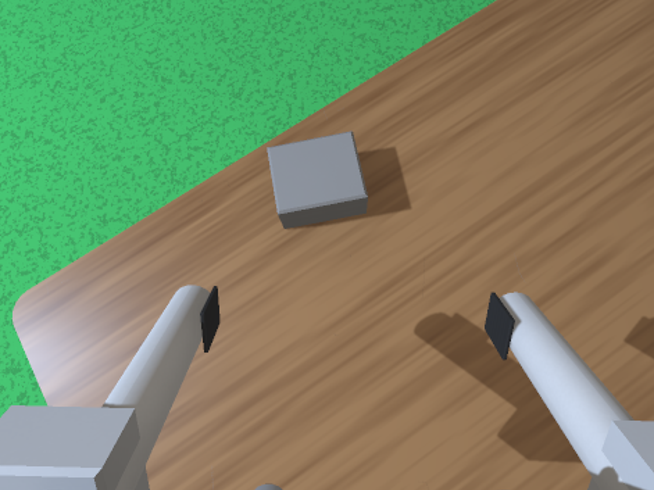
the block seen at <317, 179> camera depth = 21.6 cm.
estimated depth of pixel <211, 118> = 26.0 cm.
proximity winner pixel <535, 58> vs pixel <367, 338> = Pixel <367, 338>.
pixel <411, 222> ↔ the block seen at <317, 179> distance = 5.7 cm.
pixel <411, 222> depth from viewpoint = 23.4 cm.
